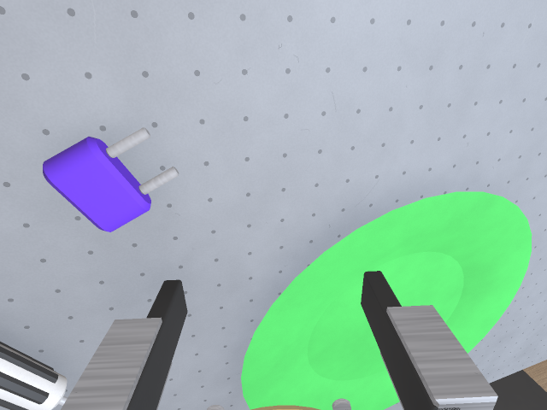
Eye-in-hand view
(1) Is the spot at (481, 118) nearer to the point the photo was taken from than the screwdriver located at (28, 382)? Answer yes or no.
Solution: no
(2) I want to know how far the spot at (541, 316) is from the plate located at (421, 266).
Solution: 268 millimetres
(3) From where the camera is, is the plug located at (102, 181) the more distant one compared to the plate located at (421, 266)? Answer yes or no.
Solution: no
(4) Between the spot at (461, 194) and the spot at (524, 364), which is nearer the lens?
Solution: the spot at (461, 194)
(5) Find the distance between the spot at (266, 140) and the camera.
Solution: 140 millimetres
